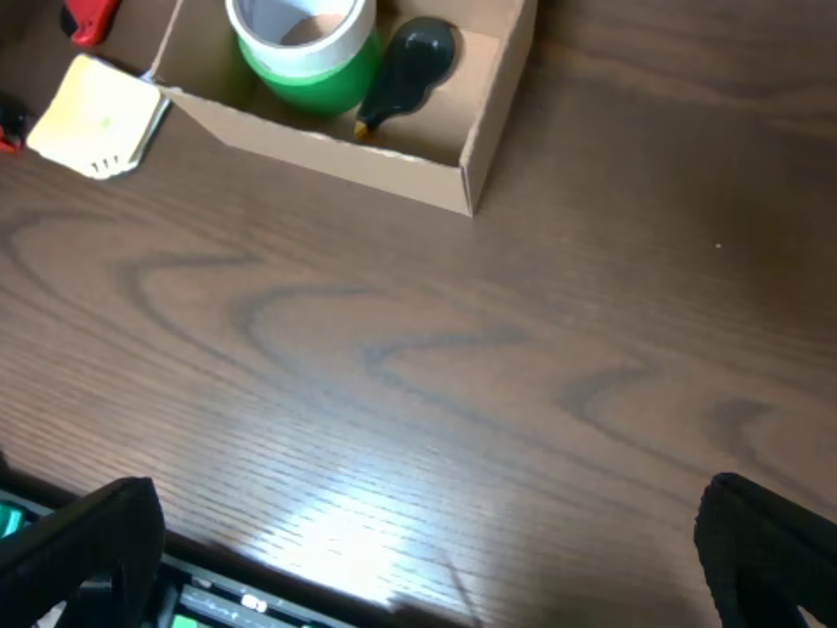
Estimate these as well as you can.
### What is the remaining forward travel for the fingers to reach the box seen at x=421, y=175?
9.9 inches

